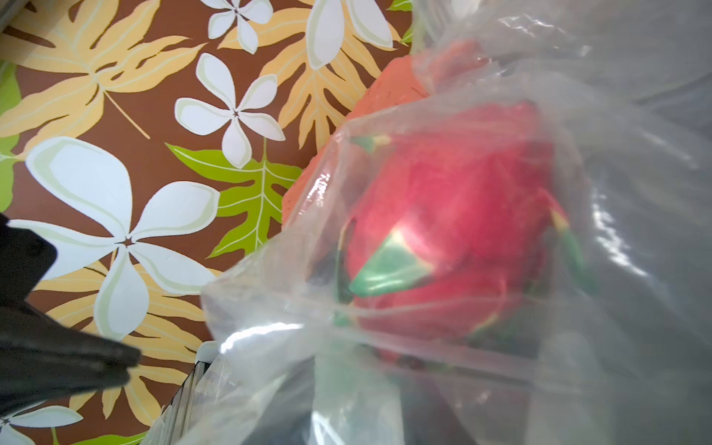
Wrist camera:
<question>Would you say the point at column 171, row 366 is behind the point at column 116, row 174, depth-wise, from the camera's view? Return a boolean.</question>
<answer>true</answer>
<question>Would you say the point at column 192, row 83 is behind the point at column 230, row 223, depth-wise, from the camera's view? Return a boolean.</question>
<answer>false</answer>
<question>If you measured straight from the point at column 171, row 366 to the point at column 116, row 174 with a ruler, what would you get? (in cm)</question>
<answer>29.9cm</answer>
